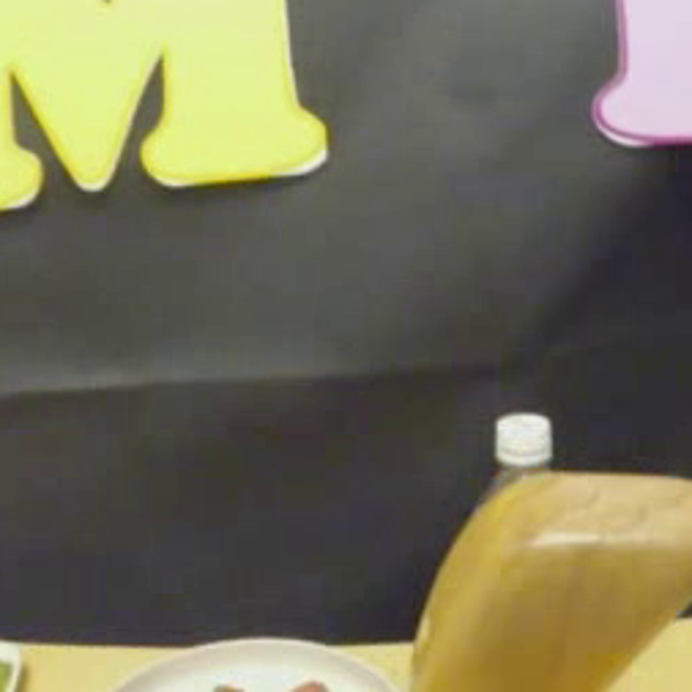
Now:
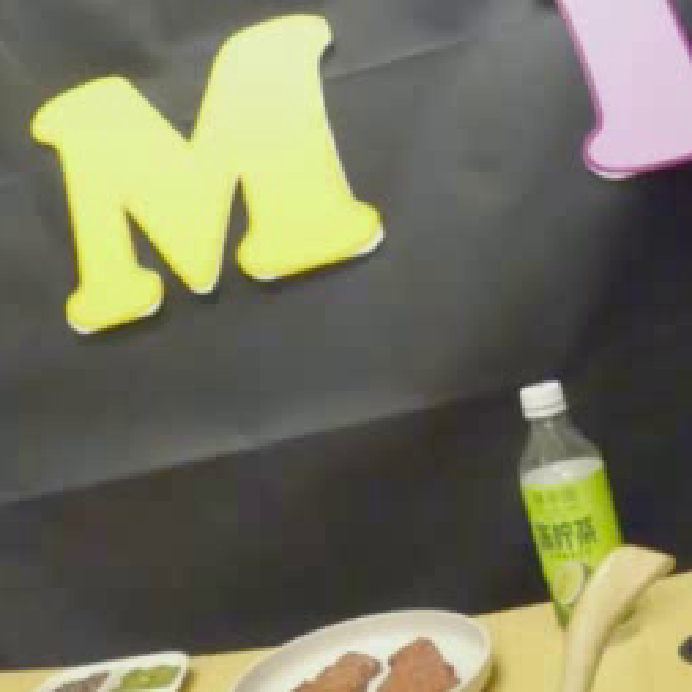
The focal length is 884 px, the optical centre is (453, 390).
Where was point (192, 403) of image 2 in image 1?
[58, 323]
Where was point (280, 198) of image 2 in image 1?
[207, 89]
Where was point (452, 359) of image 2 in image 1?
[385, 322]
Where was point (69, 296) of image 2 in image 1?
out of view
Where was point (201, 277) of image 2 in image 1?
[91, 170]
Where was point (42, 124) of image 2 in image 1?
out of view
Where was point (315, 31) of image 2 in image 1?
out of view
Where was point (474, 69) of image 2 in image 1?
out of view
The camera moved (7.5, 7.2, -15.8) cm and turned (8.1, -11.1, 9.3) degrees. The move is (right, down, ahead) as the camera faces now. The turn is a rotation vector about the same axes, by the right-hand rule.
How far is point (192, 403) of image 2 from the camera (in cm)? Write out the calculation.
Match in image 1: (58, 323)
Lens distortion: too large to triangulate
Depth by eye ≈ 87.8 cm
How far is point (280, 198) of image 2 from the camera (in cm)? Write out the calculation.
Match in image 1: (207, 89)
Lens distortion: too large to triangulate
Depth by eye ≈ 86.1 cm
